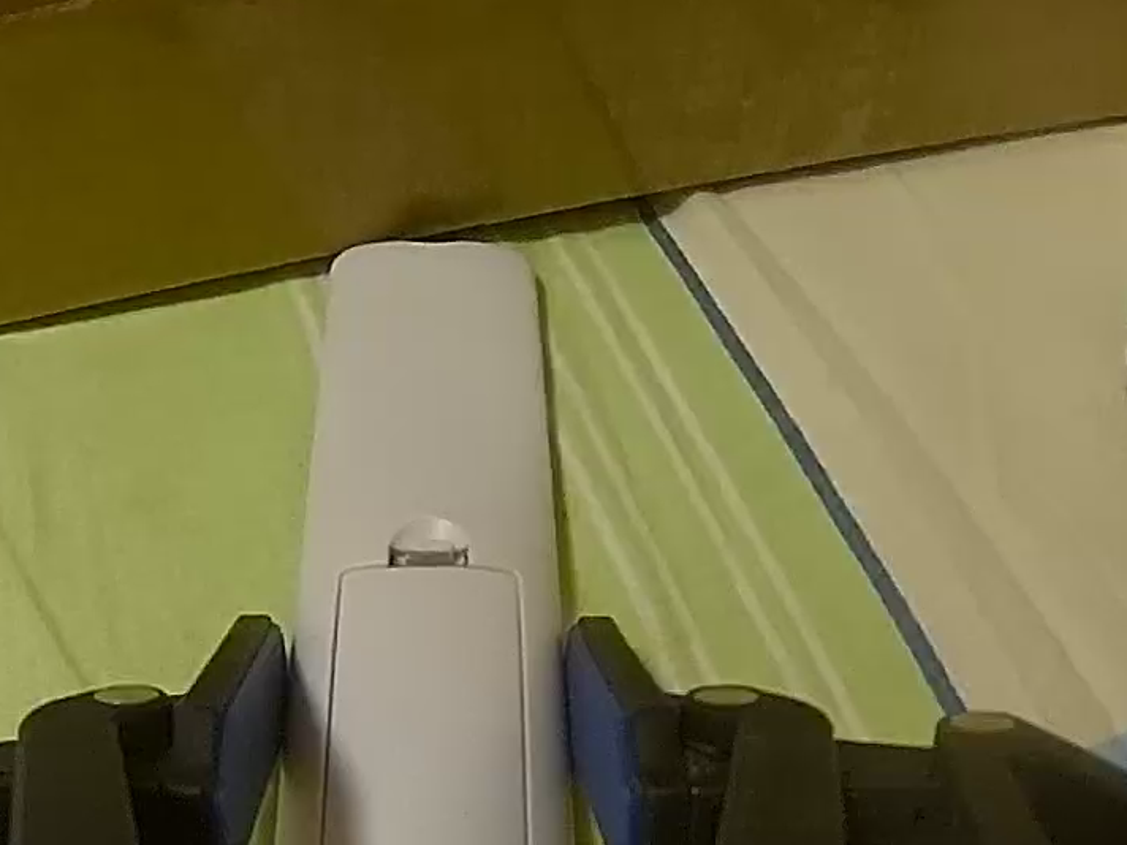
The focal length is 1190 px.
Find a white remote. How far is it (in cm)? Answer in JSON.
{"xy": [423, 793], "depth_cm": 13.6}
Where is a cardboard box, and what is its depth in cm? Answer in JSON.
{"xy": [97, 143], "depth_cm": 19.7}
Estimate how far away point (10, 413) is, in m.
0.208
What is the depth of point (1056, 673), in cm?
16.4
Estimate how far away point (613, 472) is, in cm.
19.7
